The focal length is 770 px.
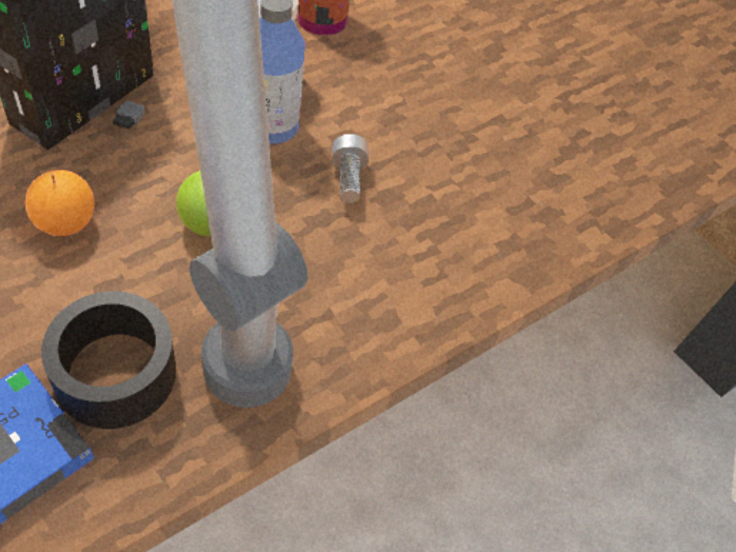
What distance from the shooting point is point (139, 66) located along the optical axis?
2.679ft

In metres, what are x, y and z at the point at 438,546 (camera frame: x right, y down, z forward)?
(0.112, 0.440, 1.262)

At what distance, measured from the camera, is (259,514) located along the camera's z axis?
124.9 cm

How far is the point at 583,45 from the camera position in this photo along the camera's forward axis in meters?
0.98

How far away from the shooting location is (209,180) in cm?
45.0

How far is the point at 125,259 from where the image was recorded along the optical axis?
27.33 inches

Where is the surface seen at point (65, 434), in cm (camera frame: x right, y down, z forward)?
(-23.1, 12.1, 56.5)

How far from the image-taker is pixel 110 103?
808mm

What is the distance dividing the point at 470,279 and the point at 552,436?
2.526 feet

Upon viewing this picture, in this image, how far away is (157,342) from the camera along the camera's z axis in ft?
1.95

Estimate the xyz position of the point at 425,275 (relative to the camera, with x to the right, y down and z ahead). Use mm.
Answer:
(53, -1, 730)

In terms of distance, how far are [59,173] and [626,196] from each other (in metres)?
0.57

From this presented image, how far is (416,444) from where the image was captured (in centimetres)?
136.4

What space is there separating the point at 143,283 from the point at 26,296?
0.339 ft

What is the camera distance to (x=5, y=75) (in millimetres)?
709
